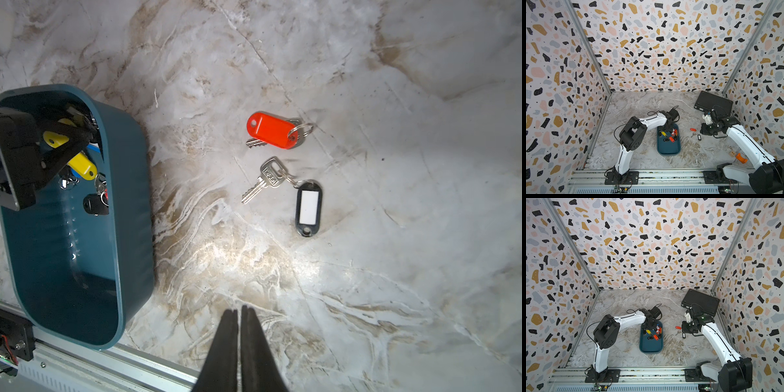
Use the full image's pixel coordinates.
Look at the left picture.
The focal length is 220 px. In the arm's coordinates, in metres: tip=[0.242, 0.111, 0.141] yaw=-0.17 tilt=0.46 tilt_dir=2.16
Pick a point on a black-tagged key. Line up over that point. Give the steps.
Black-tagged key: at (307, 207)
Where the gripper would land: (284, 232)
Gap right in the image ≈ 0.022 m
Gap up in the image ≈ 0.025 m
Image right, in the arm's axes = (cos(yaw), sin(yaw)) = (cos(-0.17), sin(-0.17)) = (0.986, -0.169)
Image up, in the arm's axes = (-sin(yaw), cos(yaw)) = (0.169, 0.986)
Move = gap right × image right + gap up × image up = 0.022 × (0.986, -0.169) + 0.025 × (0.169, 0.986) = (0.026, 0.021) m
Target = tip + move = (0.242, 0.111) + (0.026, 0.021) = (0.268, 0.132) m
Distance to move = √(0.026² + 0.021²) = 0.033 m
Lined up before the move (within 0.02 m)? 0.033 ≥ 0.02, so no
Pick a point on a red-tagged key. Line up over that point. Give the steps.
Red-tagged key: at (271, 130)
Where the gripper would land: (284, 232)
Gap right in the image ≈ -0.012 m
Gap up in the image ≈ 0.090 m
Image right, in the arm's axes = (cos(yaw), sin(yaw)) = (cos(-0.17), sin(-0.17)) = (0.986, -0.169)
Image up, in the arm's axes = (-sin(yaw), cos(yaw)) = (0.169, 0.986)
Move = gap right × image right + gap up × image up = -0.012 × (0.986, -0.169) + 0.090 × (0.169, 0.986) = (0.003, 0.091) m
Target = tip + move = (0.242, 0.111) + (0.003, 0.091) = (0.245, 0.202) m
Distance to move = √(0.003² + 0.091²) = 0.091 m
Lined up before the move (within 0.02 m)? 0.091 ≥ 0.02, so no
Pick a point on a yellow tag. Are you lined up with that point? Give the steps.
Yellow tag: at (84, 164)
Where the gripper would land: (284, 232)
Gap right in the image ≈ -0.239 m
Gap up in the image ≈ 0.060 m
Image right, in the arm's axes = (cos(yaw), sin(yaw)) = (cos(-0.17), sin(-0.17)) = (0.986, -0.169)
Image up, in the arm's axes = (-sin(yaw), cos(yaw)) = (0.169, 0.986)
Move = gap right × image right + gap up × image up = -0.239 × (0.986, -0.169) + 0.060 × (0.169, 0.986) = (-0.226, 0.100) m
Target = tip + move = (0.242, 0.111) + (-0.226, 0.100) = (0.016, 0.211) m
Distance to move = √((-0.226)² + 0.100²) = 0.247 m
Lined up (within 0.02 m)? 0.247 ≥ 0.02, so no
